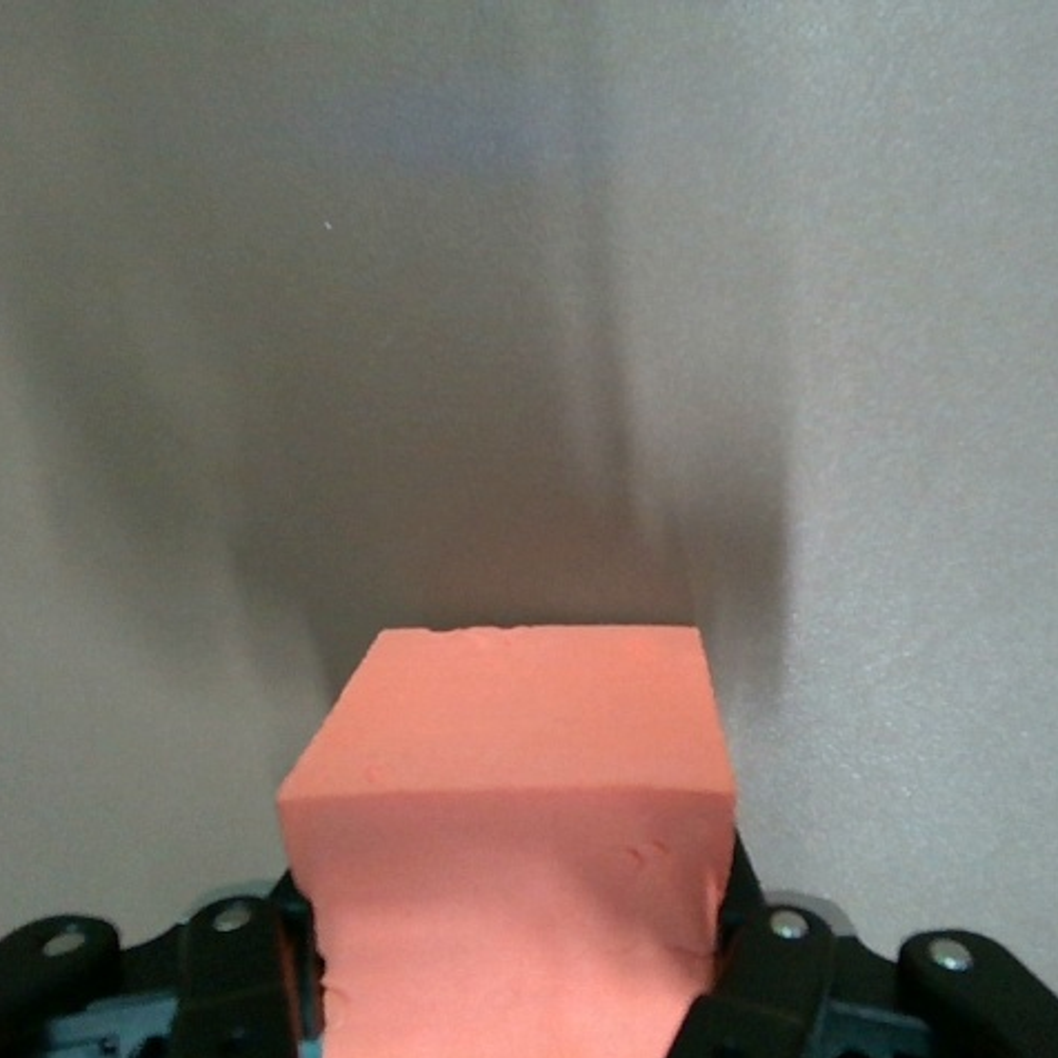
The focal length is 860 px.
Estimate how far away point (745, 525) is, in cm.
16.4
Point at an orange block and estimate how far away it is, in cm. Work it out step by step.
Pixel: (505, 805)
Edges: (287, 846), (732, 846)
Size in the image = 732 - 287 = 445 px
Actual size ≈ 5.7 cm
Distance = focal length × actual size / size in the image = 860 × 5.7 / 445 = 11.0 cm
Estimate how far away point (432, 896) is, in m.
0.113
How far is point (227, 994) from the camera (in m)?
0.089
